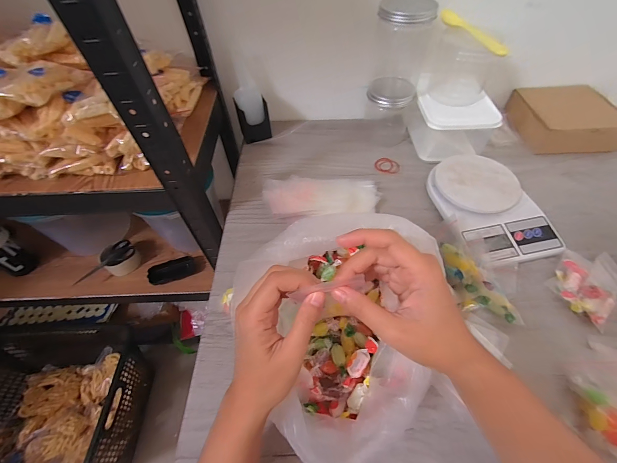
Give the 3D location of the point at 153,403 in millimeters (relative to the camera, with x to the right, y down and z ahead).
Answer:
(-555, 614, 1037)

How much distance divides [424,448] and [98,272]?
0.813m

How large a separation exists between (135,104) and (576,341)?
59.7cm

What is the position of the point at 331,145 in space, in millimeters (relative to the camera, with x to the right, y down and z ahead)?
(50, -187, 636)

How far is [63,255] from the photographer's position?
80.8 centimetres

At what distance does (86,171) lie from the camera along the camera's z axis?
0.438 metres

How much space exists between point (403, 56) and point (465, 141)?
0.677 feet

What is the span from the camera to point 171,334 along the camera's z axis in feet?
3.414

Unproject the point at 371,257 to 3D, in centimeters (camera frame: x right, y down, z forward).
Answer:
(4.8, 2.0, 21.8)

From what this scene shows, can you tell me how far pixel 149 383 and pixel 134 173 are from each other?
0.881 m

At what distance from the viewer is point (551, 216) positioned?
1.640 ft

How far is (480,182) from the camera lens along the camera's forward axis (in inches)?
19.42

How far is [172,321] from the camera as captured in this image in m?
1.033

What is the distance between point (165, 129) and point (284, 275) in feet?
0.899

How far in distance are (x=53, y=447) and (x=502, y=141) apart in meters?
1.453

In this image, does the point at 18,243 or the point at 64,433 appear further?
the point at 64,433

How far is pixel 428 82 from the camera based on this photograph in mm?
550

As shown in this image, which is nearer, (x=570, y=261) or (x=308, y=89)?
(x=570, y=261)

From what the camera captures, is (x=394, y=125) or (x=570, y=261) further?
(x=394, y=125)

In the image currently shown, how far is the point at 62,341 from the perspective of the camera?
3.558 ft

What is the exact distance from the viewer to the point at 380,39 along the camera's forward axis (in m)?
0.542

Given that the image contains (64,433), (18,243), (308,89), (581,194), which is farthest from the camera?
(64,433)

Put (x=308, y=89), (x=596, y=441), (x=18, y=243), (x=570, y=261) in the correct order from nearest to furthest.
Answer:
1. (x=596, y=441)
2. (x=570, y=261)
3. (x=308, y=89)
4. (x=18, y=243)
